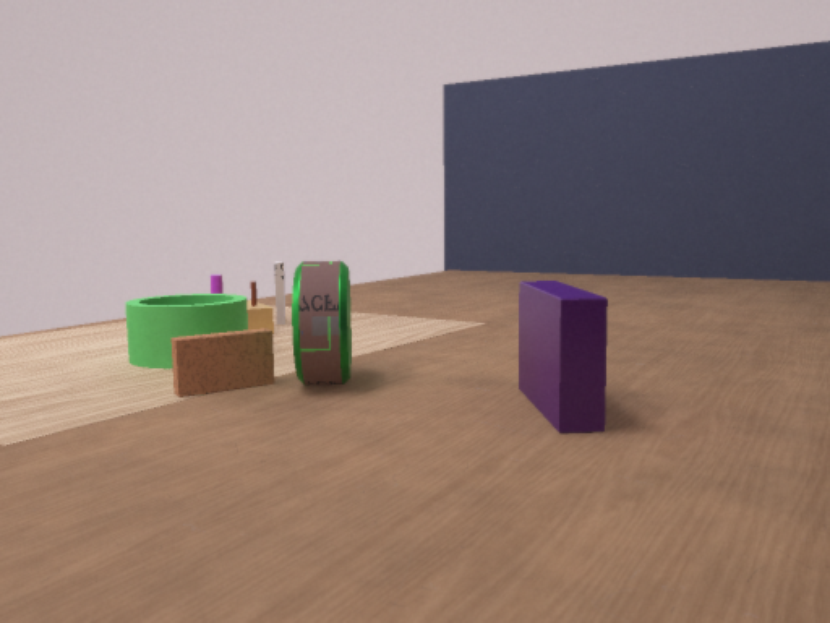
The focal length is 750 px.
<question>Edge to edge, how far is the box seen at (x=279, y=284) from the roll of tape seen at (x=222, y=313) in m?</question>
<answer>0.132 meters</answer>
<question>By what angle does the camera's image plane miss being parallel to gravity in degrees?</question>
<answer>7°</answer>
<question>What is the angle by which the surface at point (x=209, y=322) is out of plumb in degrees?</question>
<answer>0°</answer>
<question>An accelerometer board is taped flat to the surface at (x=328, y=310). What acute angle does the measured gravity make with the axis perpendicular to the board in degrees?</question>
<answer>71°</answer>
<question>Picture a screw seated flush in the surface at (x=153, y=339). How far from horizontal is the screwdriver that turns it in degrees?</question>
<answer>0°</answer>
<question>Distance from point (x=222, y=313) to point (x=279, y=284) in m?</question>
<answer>0.207 meters</answer>
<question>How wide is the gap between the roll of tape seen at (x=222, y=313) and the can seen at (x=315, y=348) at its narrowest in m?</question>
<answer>0.078 meters</answer>
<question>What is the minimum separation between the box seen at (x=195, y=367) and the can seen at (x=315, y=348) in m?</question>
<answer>0.018 meters</answer>
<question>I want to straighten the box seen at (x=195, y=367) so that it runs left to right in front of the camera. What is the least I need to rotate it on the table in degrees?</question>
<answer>33°</answer>
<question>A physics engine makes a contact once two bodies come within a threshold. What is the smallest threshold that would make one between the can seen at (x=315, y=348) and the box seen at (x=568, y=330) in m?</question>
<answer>0.112 meters</answer>
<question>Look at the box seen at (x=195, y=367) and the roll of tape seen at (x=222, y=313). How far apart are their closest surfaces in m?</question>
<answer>0.080 meters</answer>
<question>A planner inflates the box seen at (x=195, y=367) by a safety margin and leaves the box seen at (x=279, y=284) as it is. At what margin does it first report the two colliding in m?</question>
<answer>0.276 meters</answer>
